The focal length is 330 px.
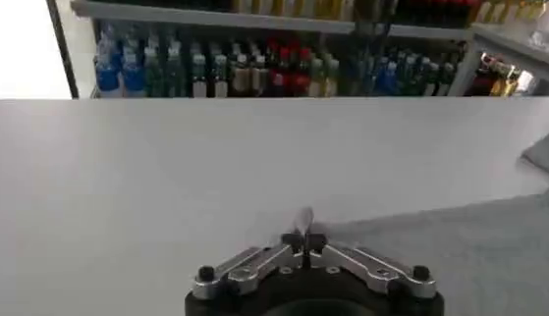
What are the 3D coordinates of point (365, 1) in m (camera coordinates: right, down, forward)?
(0.312, -0.535, 1.094)

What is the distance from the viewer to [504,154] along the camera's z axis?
367 mm

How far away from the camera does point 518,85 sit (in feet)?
5.086

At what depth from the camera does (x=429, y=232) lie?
0.251 metres

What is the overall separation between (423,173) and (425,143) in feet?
0.204

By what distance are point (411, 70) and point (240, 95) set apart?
0.718 metres

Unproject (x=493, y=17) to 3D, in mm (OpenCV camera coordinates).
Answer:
(906, -583, 1305)

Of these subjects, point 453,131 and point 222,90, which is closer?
point 453,131

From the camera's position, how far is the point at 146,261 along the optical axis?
0.203 m

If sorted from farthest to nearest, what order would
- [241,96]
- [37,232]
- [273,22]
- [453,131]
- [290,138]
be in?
[241,96], [273,22], [453,131], [290,138], [37,232]

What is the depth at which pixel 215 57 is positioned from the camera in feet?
3.655

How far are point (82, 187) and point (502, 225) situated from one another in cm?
34.1

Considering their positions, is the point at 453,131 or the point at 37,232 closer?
the point at 37,232

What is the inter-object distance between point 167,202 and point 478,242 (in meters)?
0.242

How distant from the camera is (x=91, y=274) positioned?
0.192 metres

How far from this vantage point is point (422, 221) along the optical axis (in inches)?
10.20

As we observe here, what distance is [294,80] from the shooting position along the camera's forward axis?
1.206 metres

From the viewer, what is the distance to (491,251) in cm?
24.0

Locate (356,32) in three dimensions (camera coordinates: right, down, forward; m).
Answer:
(0.298, -0.453, 1.161)

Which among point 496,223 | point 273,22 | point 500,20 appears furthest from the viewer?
point 500,20

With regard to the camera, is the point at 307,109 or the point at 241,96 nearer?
the point at 307,109

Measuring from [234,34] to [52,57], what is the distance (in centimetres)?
91.0

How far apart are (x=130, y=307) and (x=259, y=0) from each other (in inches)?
40.92
